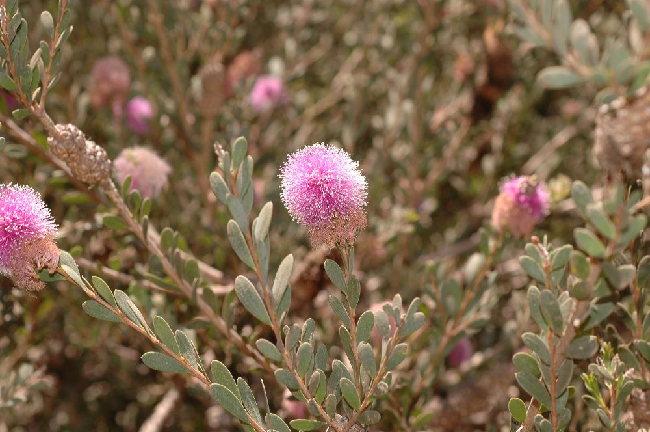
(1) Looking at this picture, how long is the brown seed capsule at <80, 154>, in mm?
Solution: ~25 mm.
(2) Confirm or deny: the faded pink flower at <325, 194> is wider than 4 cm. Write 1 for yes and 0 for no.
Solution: 0
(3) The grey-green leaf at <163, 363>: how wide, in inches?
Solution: ~0.2 in.
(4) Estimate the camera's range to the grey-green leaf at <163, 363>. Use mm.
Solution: ~262 mm.
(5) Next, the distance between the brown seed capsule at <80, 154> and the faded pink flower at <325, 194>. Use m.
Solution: ~0.092 m.
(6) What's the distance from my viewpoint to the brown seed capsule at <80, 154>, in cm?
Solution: ~30.8 cm.
